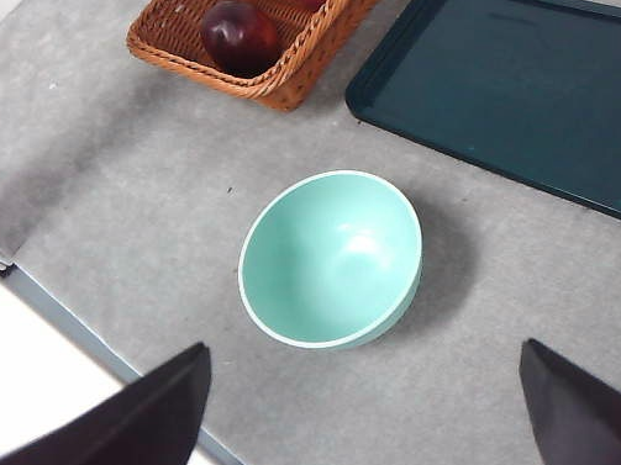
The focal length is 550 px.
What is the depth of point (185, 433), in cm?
10.8
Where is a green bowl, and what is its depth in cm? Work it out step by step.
Location: (329, 273)
Edge pixels: (240, 259), (420, 259)
Apparent size = 420 − 240 = 180 px
Physical size ≈ 11.6 cm
Depth = focal length × physical size / apparent size = 550 × 11.6 / 180 = 35.4 cm
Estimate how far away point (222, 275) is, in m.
0.429
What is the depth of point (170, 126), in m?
0.526
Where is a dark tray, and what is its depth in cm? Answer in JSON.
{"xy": [595, 104], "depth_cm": 39.4}
